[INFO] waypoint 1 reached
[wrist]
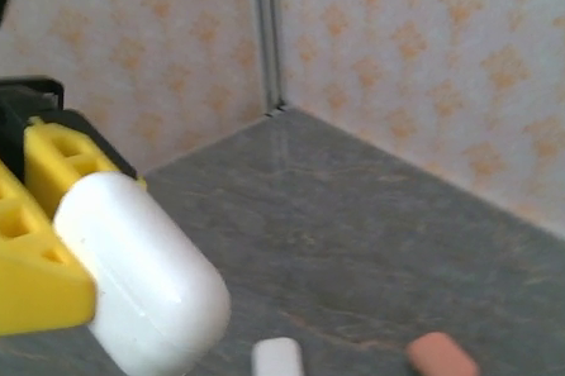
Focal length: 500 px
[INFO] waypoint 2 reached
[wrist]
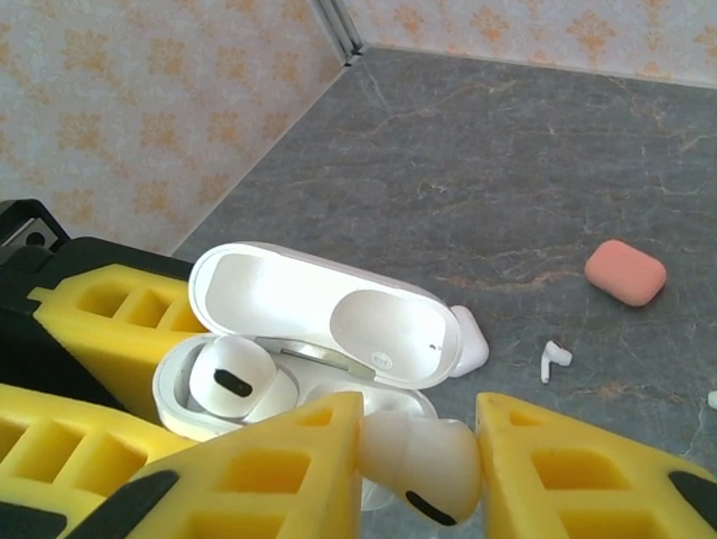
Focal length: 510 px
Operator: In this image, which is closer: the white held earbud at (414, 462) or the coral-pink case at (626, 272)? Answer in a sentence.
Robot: From the camera's viewpoint, the closer of the white held earbud at (414, 462) and the coral-pink case at (626, 272) is the white held earbud.
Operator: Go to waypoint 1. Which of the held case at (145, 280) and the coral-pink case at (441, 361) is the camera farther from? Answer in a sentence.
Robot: Of the pair the held case at (145, 280) and the coral-pink case at (441, 361), the one farther out is the coral-pink case.
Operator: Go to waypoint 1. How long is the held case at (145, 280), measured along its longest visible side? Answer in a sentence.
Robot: The maximum extent of the held case at (145, 280) is roughly 58 mm.
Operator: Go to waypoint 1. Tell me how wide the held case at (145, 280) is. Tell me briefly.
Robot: For the held case at (145, 280), the width is 33 mm.
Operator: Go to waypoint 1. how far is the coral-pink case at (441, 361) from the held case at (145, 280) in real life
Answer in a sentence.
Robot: The actual distance between the held case at (145, 280) and the coral-pink case at (441, 361) is close to 387 mm.
